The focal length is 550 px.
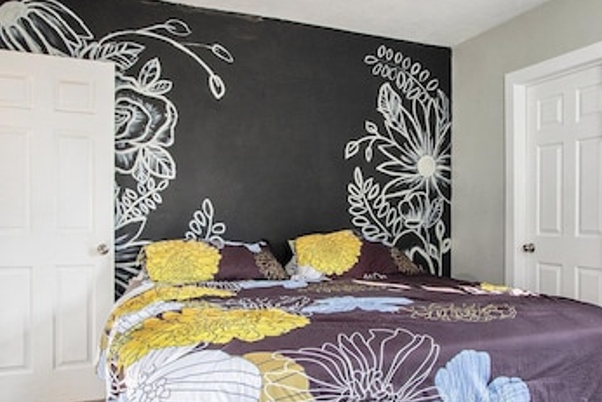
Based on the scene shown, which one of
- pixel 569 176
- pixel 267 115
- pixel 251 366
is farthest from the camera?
pixel 267 115

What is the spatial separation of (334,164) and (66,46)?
1.84 metres

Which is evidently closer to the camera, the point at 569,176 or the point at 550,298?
the point at 550,298

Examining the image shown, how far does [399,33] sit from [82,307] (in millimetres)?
2829

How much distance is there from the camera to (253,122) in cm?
379

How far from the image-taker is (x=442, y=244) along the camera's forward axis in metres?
4.23

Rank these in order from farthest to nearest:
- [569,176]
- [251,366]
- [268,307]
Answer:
1. [569,176]
2. [268,307]
3. [251,366]

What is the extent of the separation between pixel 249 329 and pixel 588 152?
2.34m

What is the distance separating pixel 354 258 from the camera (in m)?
3.39

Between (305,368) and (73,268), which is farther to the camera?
(73,268)

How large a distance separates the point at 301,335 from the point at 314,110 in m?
2.44

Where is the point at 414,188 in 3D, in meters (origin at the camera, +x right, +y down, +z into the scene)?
(0.89, -0.09, 4.17)

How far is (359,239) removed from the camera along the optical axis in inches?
140

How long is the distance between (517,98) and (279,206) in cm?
177

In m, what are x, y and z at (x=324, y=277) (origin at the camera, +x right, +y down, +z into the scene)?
(0.15, 0.46, 3.28)

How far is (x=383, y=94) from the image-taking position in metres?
4.11

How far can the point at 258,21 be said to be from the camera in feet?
12.6

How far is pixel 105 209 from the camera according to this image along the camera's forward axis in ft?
11.0

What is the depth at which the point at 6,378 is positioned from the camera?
3.13 m

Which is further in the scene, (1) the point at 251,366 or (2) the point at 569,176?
(2) the point at 569,176

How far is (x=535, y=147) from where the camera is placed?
3497mm

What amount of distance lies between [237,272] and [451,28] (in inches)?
90.7

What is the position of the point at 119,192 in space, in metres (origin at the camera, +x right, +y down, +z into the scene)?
(-1.10, -0.05, 3.47)
